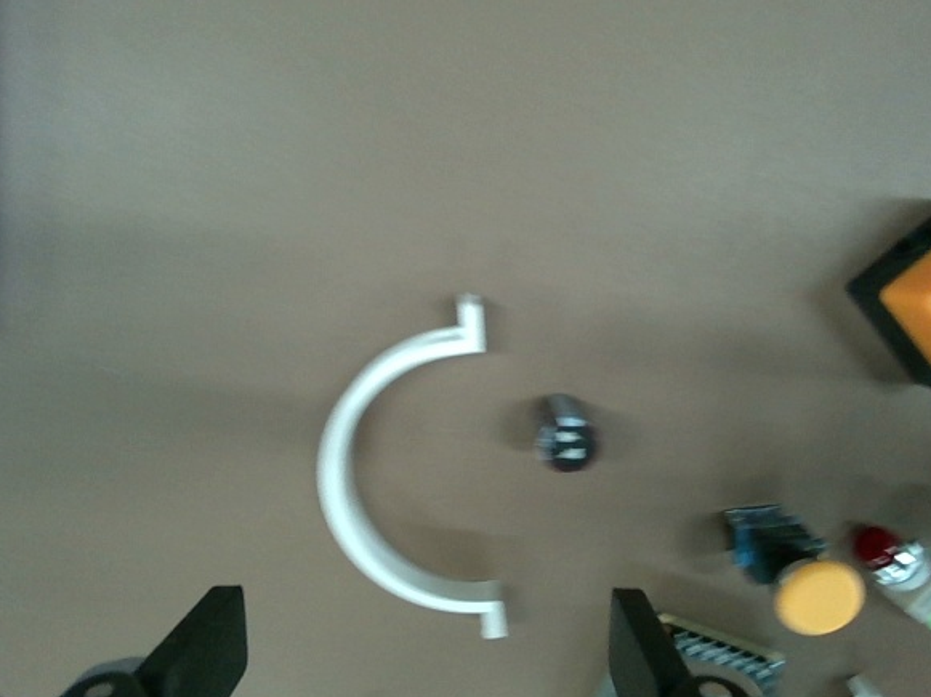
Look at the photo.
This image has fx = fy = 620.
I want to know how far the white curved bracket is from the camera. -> That's 347mm.
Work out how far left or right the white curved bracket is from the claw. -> Around 51mm to the left.
